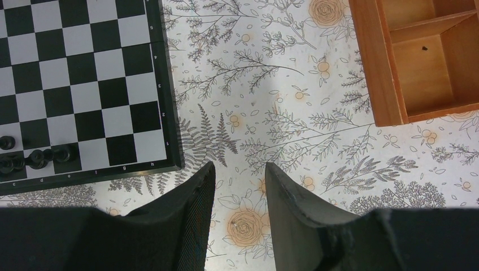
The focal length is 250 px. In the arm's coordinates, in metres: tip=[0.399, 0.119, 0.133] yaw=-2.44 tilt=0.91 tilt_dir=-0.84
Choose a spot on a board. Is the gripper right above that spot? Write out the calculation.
Board: pixel (87, 96)
Spot straight below the gripper: (246, 158)
Offset right in the picture ≈ -0.176 m
Offset up in the picture ≈ 0.070 m
Picture right, in the arm's axes = (cos(yaw), sin(yaw)) = (cos(-2.44), sin(-2.44)) = (-0.764, -0.645)
Picture up, in the arm's axes = (-sin(yaw), cos(yaw)) = (0.645, -0.764)
Move = offset right × picture right + offset up × picture up = -0.176 × (-0.764, -0.645) + 0.070 × (0.645, -0.764) = (0.180, 0.060) m
Target = tip + move = (0.399, 0.119) + (0.180, 0.060) = (0.579, 0.179) m
Distance to move = √(0.180² + 0.060²) = 0.190 m
Lined up (within 0.02 m)? 0.190 ≥ 0.02, so no
